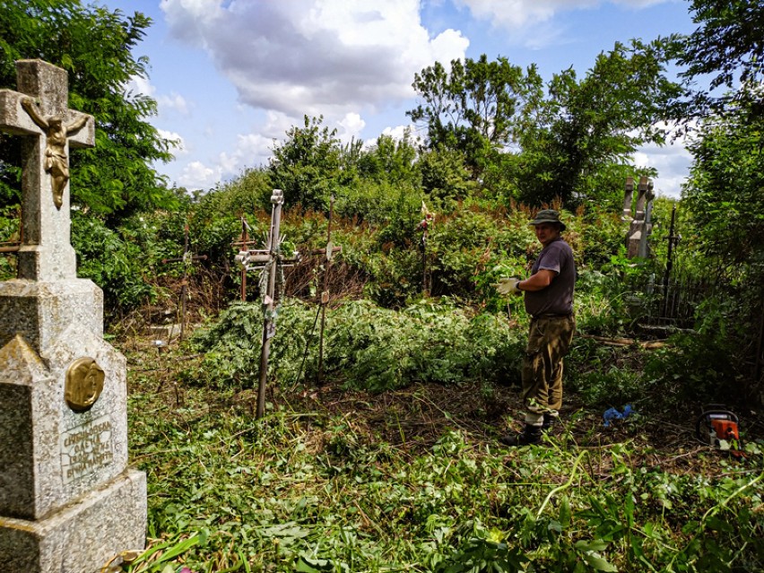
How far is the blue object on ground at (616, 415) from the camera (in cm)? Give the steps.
Edge pixels: (603, 424), (634, 410)
True span ≈ 29.5 cm
Apparent span = √((634 − 603)² + (424 − 410)²) = 34 px
Focal length ≈ 490 px
Depth = focal length × true span ÷ apparent span = 490 × 29.5 ÷ 34 = 425.1 cm
